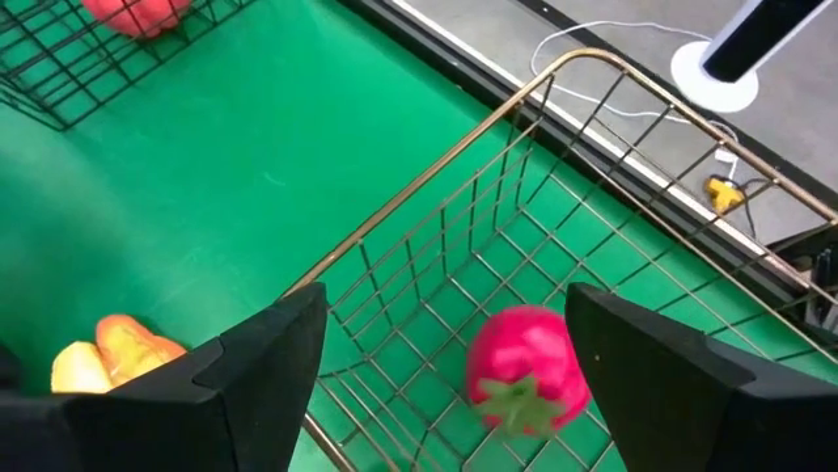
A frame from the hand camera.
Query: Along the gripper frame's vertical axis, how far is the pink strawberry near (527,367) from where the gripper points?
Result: Shift 3.1 inches down.
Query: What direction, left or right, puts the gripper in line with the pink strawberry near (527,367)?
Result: I'd say right.
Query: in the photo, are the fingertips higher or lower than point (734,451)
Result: The fingertips are higher in the photo.
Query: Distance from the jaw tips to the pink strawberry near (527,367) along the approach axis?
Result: Something like 3.0 inches.
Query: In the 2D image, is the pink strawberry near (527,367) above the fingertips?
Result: No.
